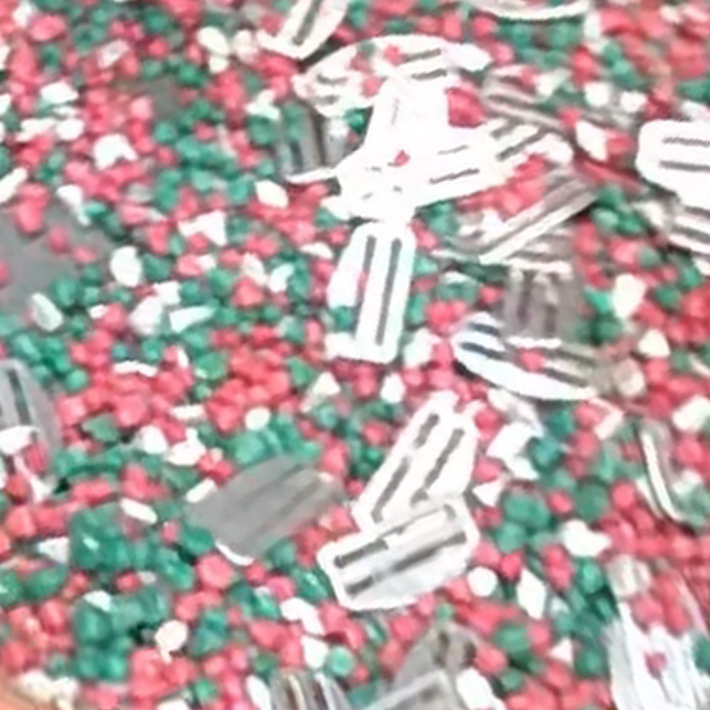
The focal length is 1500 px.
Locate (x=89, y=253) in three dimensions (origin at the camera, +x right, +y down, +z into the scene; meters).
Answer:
(-0.103, -0.039, 0.577)

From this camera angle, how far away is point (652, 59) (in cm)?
60.9

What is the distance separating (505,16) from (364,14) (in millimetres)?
58

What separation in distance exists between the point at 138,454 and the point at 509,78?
0.220m

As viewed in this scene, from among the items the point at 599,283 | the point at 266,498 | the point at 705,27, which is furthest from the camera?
the point at 705,27

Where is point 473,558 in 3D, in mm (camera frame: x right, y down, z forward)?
(41, 71, 528)

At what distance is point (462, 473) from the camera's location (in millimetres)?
541

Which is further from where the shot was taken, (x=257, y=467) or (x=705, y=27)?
(x=705, y=27)

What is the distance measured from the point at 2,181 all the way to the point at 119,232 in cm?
5.2

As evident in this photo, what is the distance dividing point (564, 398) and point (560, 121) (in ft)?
0.389

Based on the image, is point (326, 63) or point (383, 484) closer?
point (383, 484)

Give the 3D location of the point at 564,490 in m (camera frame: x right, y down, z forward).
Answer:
(0.075, 0.049, 0.544)

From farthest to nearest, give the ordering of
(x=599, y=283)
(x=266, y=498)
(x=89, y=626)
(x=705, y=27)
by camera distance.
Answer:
1. (x=705, y=27)
2. (x=599, y=283)
3. (x=266, y=498)
4. (x=89, y=626)

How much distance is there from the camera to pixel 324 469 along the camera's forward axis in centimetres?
53.5

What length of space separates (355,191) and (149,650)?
21.3 centimetres

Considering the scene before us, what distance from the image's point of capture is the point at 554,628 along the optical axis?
51.9 centimetres

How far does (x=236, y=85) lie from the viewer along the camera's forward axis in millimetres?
617

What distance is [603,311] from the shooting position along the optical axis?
565 mm

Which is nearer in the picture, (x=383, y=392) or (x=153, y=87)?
(x=383, y=392)

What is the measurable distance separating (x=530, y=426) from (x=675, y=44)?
0.187m

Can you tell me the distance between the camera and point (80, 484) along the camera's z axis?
51.3cm

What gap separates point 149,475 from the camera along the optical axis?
519 millimetres

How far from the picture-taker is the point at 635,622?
52.0 cm
